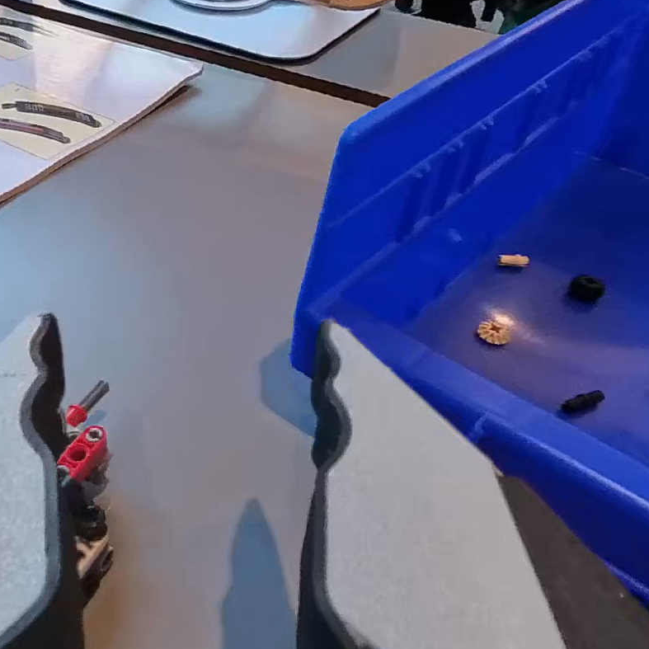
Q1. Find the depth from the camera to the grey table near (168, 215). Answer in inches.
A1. About 13 inches

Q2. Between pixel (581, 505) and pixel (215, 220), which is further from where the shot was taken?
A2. Pixel (215, 220)

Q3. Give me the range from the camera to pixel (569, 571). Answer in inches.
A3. About 3 inches

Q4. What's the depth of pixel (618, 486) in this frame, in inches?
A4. About 7 inches

